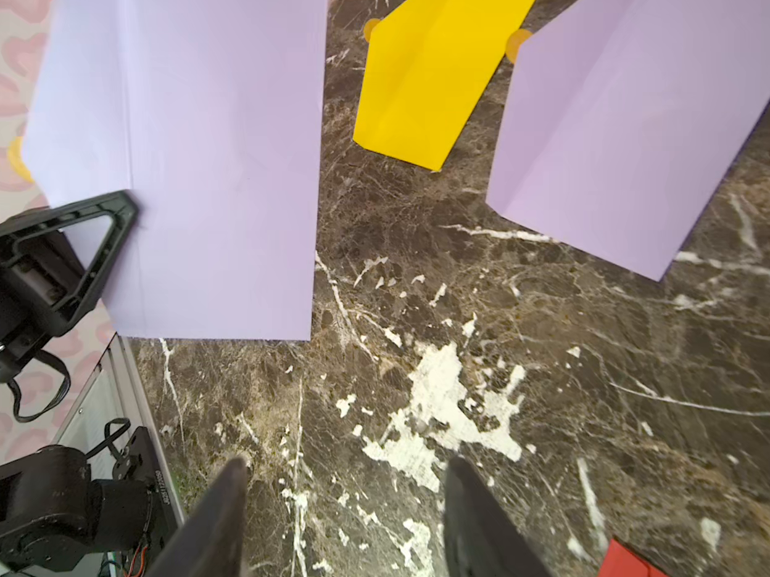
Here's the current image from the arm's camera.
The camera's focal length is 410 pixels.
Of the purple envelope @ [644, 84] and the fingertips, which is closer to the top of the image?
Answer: the purple envelope @ [644, 84]
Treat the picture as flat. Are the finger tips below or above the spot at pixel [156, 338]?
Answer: below
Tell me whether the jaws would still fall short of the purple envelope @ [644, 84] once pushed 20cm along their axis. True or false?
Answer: true
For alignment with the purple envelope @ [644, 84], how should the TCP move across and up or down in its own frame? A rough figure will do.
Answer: 8in to the right / 2in up
